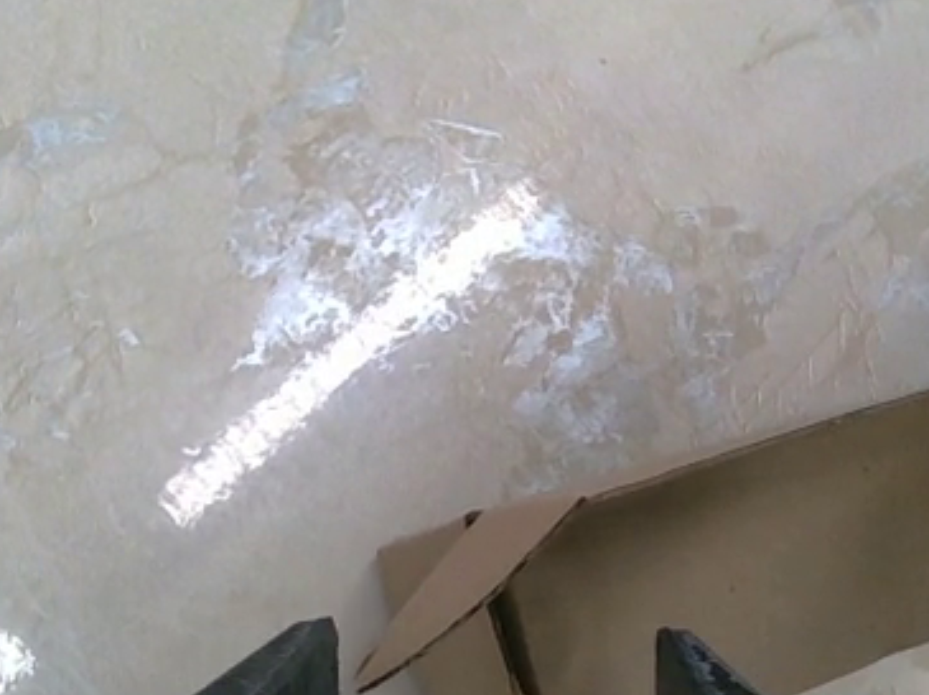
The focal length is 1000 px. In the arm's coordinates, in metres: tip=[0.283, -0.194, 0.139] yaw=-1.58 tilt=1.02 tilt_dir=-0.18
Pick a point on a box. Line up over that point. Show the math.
Box: pixel (823, 548)
Going straight down, the gripper lands at: (391, 641)
Offset right in the image ≈ 0.072 m
Offset up in the image ≈ 0.019 m
Image right, in the arm's axes = (cos(yaw), sin(yaw)) = (cos(-1.58), sin(-1.58)) = (-0.009, -1.000)
Image up, in the arm's axes = (-sin(yaw), cos(yaw)) = (1.000, -0.009)
Move = offset right × image right + offset up × image up = 0.072 × (-0.009, -1.000) + 0.019 × (1.000, -0.009) = (0.018, -0.072) m
Target = tip + move = (0.283, -0.194) + (0.018, -0.072) = (0.301, -0.266) m
Distance to move = √(0.018² + (-0.072)²) = 0.074 m
Lined up before moving (within 0.02 m)? 0.074 ≥ 0.02, so no
